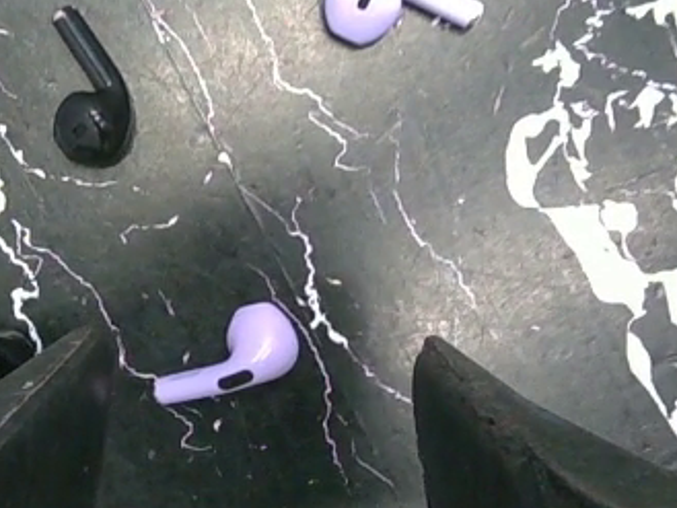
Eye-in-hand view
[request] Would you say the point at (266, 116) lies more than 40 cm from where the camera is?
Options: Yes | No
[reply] No
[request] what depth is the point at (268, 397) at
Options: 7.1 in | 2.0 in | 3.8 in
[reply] 7.1 in
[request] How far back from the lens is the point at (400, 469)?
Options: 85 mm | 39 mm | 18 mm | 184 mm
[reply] 184 mm
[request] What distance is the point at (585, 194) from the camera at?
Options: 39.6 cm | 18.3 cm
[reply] 18.3 cm
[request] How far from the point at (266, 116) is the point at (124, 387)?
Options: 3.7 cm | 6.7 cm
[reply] 6.7 cm
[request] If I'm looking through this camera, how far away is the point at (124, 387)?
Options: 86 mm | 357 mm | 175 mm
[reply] 175 mm
